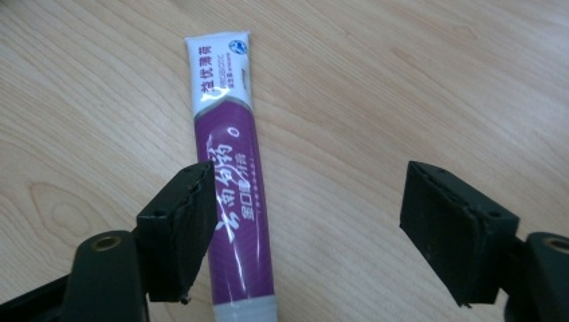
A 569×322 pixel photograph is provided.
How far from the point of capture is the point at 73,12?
0.685 ft

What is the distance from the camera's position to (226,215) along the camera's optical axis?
147 millimetres

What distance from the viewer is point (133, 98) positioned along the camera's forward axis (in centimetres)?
18.8

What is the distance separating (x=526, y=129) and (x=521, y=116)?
0.011 metres

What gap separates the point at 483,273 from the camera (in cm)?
6.6

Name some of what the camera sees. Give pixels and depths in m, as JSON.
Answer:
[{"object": "purple tube", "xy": [231, 201], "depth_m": 0.149}]

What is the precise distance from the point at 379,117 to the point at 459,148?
5.8cm

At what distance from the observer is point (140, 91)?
19.0cm

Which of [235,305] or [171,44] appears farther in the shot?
[171,44]

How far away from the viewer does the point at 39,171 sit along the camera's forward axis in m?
0.166

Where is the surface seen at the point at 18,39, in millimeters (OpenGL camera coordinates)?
(-180, 83, -197)

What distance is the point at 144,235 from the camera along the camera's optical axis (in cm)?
6.6

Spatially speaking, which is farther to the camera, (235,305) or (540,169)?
(540,169)

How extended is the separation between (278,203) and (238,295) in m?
0.054

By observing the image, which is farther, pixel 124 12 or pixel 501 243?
pixel 124 12

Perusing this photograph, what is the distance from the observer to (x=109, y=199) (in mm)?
163

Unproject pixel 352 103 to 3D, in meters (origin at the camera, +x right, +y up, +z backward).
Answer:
(0.048, 0.040, -0.201)

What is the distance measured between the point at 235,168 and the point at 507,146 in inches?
7.35
